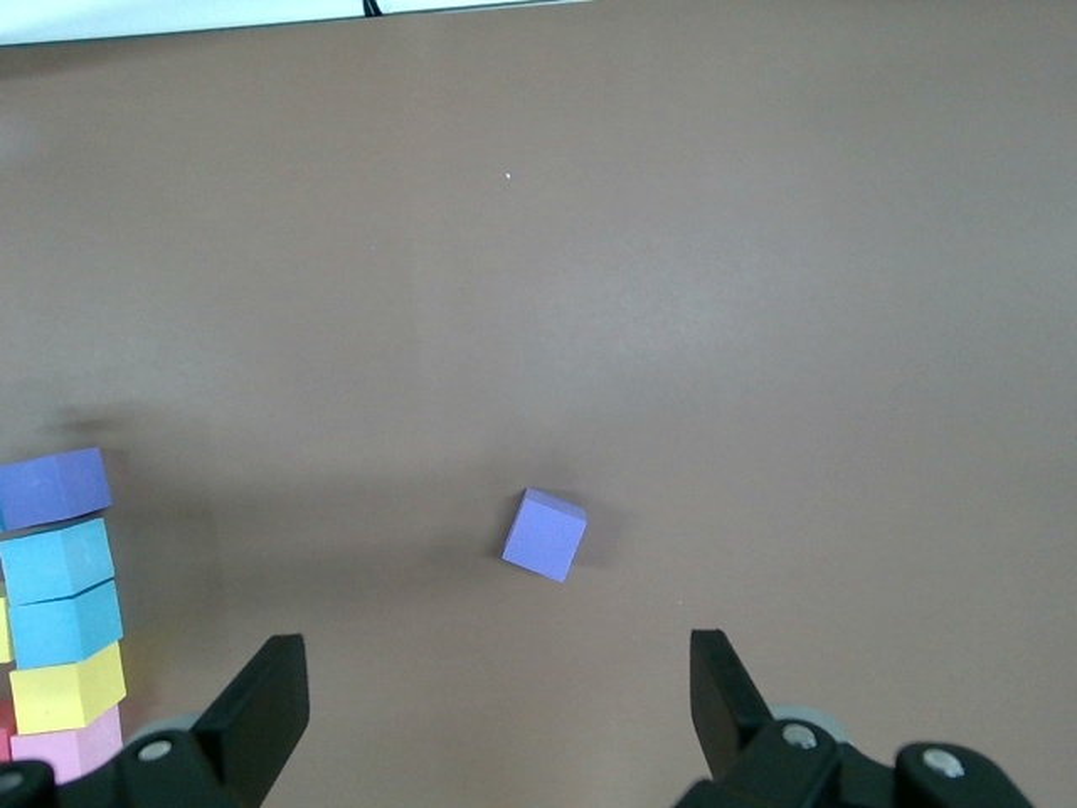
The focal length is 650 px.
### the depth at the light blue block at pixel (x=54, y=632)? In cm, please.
roughly 59.6 centimeters

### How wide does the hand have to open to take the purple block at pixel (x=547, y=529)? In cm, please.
roughly 6.2 centimeters

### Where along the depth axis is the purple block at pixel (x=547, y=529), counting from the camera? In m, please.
roughly 0.588 meters

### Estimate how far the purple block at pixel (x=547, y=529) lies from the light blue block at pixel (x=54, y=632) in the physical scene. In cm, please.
roughly 46.6 centimeters

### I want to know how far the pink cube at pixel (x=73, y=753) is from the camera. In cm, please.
roughly 60.3 centimeters

